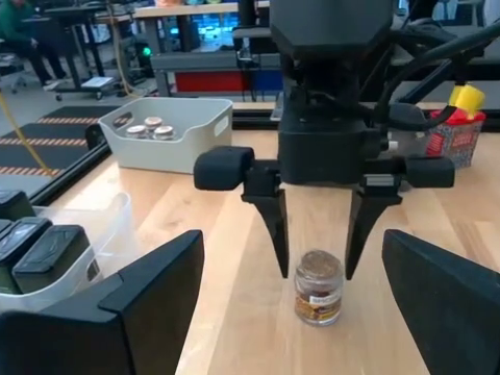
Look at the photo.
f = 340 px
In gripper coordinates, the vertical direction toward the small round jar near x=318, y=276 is down.
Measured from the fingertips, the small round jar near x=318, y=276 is 16.8 centimetres away.
